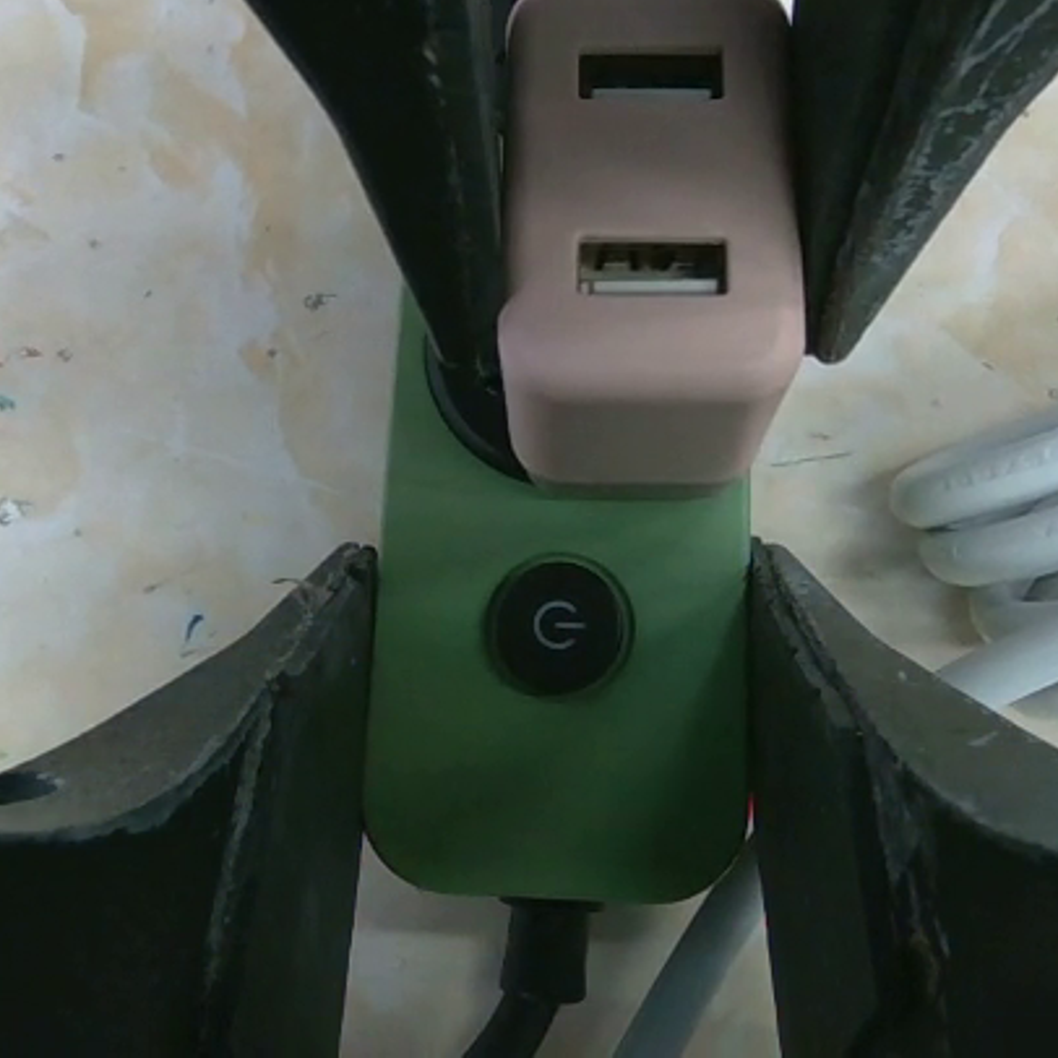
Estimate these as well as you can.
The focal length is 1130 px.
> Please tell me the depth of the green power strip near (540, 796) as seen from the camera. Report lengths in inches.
About 5.0 in from the camera.
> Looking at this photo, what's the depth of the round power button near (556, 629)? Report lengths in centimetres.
Roughly 12.9 cm.
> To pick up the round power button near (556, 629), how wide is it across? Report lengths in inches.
Roughly 0.6 in.
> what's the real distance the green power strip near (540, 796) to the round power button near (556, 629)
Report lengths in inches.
Estimated: 0.7 in.
